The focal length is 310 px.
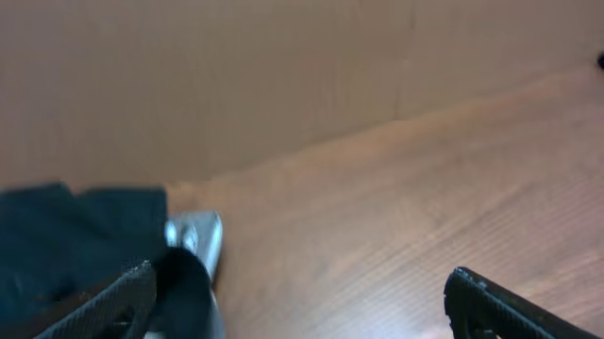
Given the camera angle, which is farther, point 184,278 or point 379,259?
point 379,259

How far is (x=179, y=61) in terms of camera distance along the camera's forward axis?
16.14 inches

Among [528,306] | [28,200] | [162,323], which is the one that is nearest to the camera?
[528,306]

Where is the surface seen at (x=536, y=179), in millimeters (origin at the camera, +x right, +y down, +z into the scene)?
(369, 15, 480)

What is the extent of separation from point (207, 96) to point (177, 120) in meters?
0.058

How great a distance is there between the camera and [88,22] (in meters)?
0.346

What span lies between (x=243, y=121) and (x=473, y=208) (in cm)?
38.3

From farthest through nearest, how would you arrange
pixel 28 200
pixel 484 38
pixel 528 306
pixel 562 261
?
pixel 484 38 → pixel 562 261 → pixel 28 200 → pixel 528 306

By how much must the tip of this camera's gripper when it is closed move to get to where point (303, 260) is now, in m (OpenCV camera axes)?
(0.001, 0.090, 0.326)

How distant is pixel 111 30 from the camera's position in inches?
14.15

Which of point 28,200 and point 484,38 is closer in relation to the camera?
point 28,200

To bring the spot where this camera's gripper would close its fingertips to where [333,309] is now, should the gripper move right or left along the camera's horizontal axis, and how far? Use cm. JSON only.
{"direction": "right", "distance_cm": 3.7}

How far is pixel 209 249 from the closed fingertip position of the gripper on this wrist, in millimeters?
285

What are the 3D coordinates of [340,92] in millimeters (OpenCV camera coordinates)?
(65, -138, 544)

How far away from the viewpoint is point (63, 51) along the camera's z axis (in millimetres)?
355

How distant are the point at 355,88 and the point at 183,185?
35.6cm

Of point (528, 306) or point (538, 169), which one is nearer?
point (528, 306)

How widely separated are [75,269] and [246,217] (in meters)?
0.247

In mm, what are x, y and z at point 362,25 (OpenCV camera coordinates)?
(93, -225, 475)

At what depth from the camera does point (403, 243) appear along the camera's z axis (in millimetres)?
423

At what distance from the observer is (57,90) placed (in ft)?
1.246

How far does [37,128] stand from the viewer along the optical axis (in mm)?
400

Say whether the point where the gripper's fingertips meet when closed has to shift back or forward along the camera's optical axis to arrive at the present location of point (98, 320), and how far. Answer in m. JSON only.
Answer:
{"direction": "back", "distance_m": 0.026}

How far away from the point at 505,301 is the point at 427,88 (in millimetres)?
615

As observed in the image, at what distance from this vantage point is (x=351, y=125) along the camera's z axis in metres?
0.607

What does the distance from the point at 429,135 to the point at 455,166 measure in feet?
0.306

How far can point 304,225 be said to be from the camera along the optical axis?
46.4 cm
